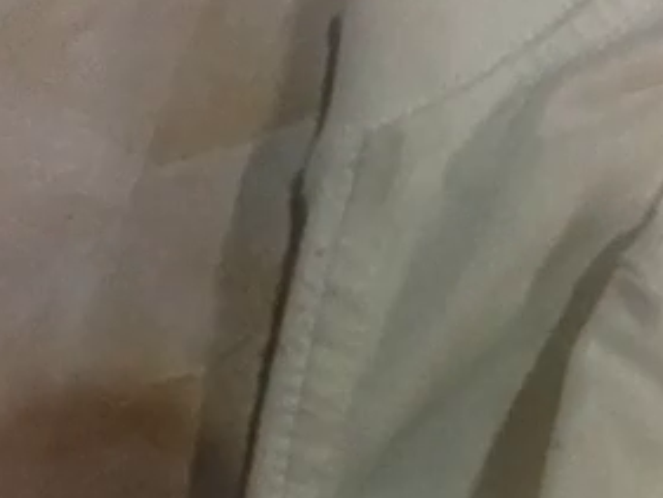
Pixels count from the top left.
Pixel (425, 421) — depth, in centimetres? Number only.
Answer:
10.8
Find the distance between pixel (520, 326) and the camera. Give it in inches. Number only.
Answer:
4.4
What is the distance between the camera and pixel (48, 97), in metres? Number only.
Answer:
0.113
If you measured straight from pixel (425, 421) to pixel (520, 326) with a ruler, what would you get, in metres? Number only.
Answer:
0.019
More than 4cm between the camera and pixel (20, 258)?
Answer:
yes
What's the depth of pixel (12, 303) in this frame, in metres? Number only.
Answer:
0.108
